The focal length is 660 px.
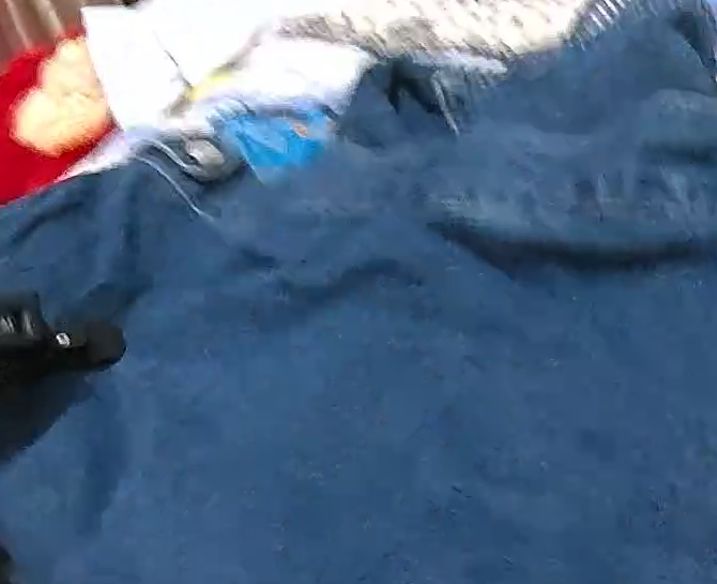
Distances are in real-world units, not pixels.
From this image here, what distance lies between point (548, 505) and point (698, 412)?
0.04 metres

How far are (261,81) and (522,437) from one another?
0.40 metres

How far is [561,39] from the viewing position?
1.432ft

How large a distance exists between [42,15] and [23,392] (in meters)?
1.73

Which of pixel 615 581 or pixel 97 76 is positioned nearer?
pixel 615 581

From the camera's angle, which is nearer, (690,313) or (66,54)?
(690,313)

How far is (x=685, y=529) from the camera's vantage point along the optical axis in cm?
12.6

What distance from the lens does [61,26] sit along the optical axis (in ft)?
5.19

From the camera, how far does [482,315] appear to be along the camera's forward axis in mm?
188

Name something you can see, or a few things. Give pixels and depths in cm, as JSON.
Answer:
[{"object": "red plush toy", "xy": [16, 118], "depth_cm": 56.8}]

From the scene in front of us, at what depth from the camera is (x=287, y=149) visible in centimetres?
38.2

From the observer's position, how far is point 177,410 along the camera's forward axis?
20.7 cm

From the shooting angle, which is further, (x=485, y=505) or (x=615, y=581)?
(x=485, y=505)

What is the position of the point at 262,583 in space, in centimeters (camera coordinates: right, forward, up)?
(-2.7, 15.3, -7.1)

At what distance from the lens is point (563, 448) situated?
15.2 cm

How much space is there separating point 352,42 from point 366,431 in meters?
0.40

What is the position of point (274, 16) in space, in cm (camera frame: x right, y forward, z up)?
(-9.4, 60.9, 27.3)

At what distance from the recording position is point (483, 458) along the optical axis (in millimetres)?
158
